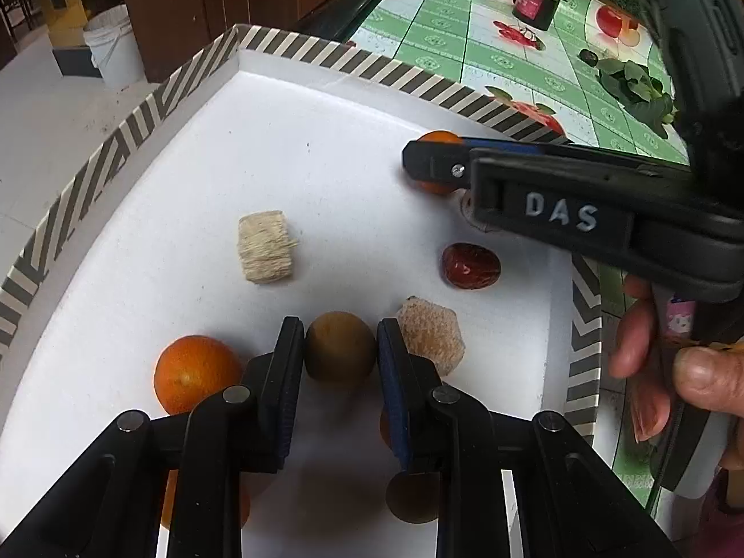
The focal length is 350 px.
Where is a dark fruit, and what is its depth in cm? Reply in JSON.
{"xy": [468, 266], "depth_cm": 14.2}
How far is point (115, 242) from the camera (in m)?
0.141
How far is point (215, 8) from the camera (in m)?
1.078
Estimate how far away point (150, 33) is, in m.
1.154
